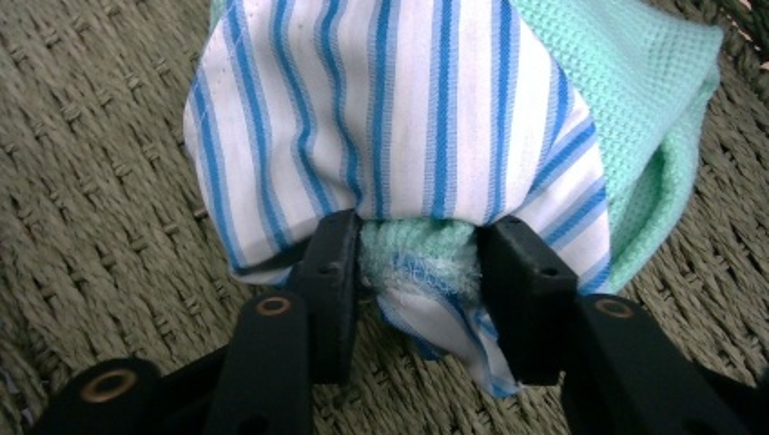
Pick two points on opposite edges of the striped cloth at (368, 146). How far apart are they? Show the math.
True size: about 10.3 cm
Endpoints: (187, 146), (597, 146)
Apparent size = 597 - 187 = 410 px
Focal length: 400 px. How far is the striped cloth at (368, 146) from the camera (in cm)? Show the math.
Depth = focal length * true size / apparent size = 400 * 10.3 / 410 = 10.0 cm
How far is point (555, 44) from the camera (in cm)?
10.2
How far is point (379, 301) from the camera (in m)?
0.09
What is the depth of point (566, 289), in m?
0.07
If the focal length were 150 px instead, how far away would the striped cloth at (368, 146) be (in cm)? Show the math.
Depth = focal length * true size / apparent size = 150 * 10.3 / 410 = 3.8 cm
